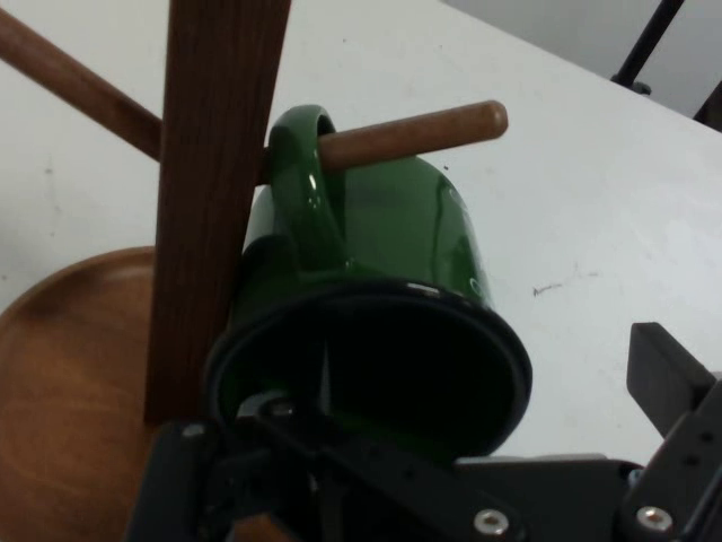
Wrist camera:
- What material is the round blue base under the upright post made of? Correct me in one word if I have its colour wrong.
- Brown
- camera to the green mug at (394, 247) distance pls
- 172 millimeters.
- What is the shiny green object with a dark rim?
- It is a mug hanging by its handle from a wooden peg.
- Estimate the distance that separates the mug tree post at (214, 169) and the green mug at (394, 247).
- 48 millimeters.
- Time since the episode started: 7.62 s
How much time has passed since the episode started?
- 7.62 seconds
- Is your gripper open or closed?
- My gripper is open.
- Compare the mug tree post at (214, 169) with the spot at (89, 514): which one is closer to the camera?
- The mug tree post at (214, 169).
